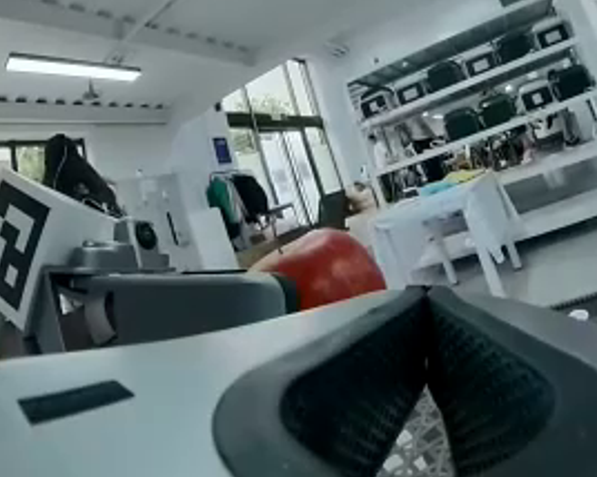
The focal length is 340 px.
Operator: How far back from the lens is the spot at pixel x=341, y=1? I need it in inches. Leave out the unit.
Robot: 120.3
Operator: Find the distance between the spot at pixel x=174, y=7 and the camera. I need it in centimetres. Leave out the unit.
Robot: 272.9
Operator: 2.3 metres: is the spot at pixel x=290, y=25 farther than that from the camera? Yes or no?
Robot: yes
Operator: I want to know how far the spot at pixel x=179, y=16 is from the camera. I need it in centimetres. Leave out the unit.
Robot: 289.5
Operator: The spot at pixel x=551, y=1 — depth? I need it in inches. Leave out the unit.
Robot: 65.9
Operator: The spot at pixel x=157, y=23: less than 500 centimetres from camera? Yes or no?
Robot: yes
